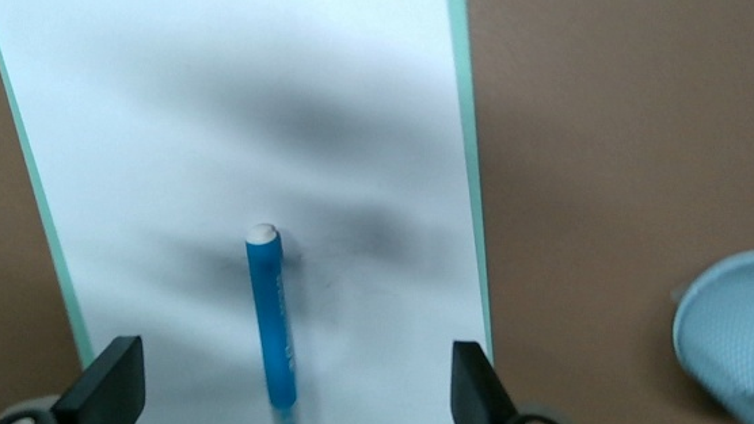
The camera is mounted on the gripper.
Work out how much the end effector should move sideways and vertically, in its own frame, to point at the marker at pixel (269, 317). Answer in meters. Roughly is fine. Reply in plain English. Aligning the claw with the marker at pixel (269, 317) in the tool frame takes 0.02 m to the left and 0.03 m down.
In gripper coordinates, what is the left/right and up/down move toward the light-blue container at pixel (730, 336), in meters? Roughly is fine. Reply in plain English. To line the gripper up with the light-blue container at pixel (730, 336) in its own frame, it should move 0.19 m to the right and 0.03 m down.
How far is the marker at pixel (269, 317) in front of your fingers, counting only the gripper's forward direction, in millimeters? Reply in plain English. In the pointing direction, the distance still to close between the jaws and the marker at pixel (269, 317) is 95 mm.
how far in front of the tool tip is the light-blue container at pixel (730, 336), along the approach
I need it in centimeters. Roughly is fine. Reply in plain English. In the gripper's forward direction, the gap from the tips to the light-blue container at pixel (730, 336) measures 7 cm.
